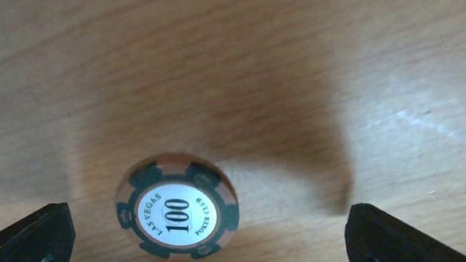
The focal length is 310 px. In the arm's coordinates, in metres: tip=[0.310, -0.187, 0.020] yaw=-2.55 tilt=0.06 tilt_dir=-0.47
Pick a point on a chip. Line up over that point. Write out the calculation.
Chip: pixel (177, 204)
Where the gripper would land: (210, 211)
Error right in the picture ≈ -0.011 m
Error up in the picture ≈ 0.002 m
Picture right, in the arm's axes = (cos(yaw), sin(yaw)) = (cos(-2.55), sin(-2.55)) = (-0.830, -0.558)
Picture up, in the arm's axes = (-sin(yaw), cos(yaw)) = (0.558, -0.830)
Move = error right * picture right + error up * picture up = -0.011 * (-0.830, -0.558) + 0.002 * (0.558, -0.830) = (0.010, 0.004) m
New position = tip + move = (0.310, -0.187) + (0.010, 0.004) = (0.320, -0.183) m
Distance to move = sqrt(0.010^2 + 0.004^2) = 0.011 m
Lined up already (within 0.02 m)? 0.011 < 0.02, so yes
